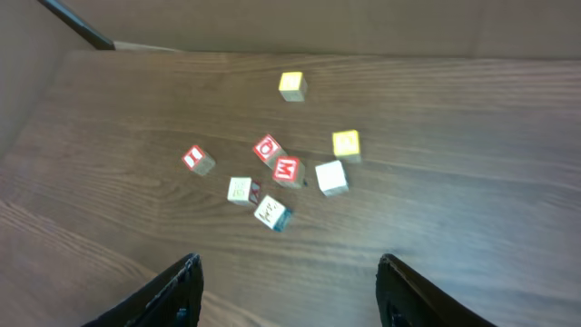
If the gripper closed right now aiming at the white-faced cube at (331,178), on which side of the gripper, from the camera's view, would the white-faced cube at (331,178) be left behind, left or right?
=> Right
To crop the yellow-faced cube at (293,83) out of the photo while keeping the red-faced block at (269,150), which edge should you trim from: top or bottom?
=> Top
